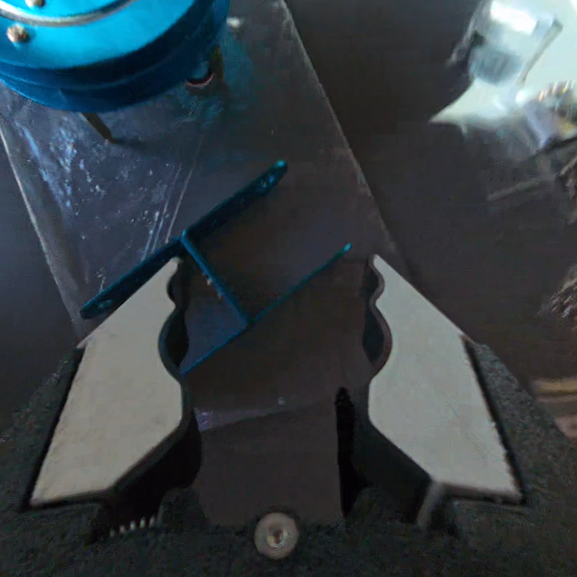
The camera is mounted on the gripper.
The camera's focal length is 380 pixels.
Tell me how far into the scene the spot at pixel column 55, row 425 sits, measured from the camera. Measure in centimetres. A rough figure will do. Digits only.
7

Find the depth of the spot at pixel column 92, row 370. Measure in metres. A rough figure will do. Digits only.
0.08

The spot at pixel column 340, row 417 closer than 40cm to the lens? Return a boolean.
true

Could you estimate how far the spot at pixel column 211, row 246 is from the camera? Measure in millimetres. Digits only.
204

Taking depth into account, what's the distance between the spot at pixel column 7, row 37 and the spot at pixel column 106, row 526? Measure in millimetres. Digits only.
162

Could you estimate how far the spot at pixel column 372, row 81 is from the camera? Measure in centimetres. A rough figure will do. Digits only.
22

